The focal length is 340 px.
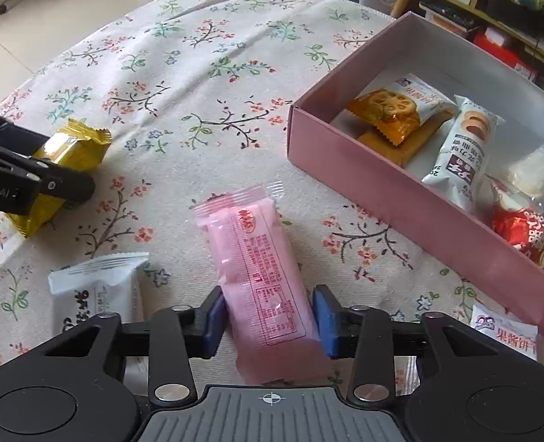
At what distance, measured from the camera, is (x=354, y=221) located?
19.2 cm

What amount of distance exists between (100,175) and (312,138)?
0.139 m

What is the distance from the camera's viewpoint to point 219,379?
0.483ft

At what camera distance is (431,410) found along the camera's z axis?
0.049 metres

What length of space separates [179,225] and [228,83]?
12.9 centimetres

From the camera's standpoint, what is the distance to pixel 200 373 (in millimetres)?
148

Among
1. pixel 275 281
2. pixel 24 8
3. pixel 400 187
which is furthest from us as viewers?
pixel 24 8

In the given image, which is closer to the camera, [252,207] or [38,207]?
[252,207]

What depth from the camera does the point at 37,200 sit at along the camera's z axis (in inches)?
6.40

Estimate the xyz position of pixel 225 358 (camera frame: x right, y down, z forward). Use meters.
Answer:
(-0.022, 0.066, 0.153)

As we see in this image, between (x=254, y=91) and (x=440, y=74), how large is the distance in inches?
7.06

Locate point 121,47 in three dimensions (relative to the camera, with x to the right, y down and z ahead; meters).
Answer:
(-0.152, -0.174, 0.287)

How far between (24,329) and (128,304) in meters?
0.076

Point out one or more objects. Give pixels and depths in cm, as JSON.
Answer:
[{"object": "pink snack packet", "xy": [261, 275], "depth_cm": 13.0}, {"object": "white cookie packet", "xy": [505, 330], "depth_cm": 14.7}, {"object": "pink box", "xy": [386, 189], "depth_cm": 17.1}]

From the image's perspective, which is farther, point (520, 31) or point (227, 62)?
point (520, 31)

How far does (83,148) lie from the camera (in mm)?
185

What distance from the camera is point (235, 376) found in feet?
0.486

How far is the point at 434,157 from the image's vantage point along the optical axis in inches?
8.44
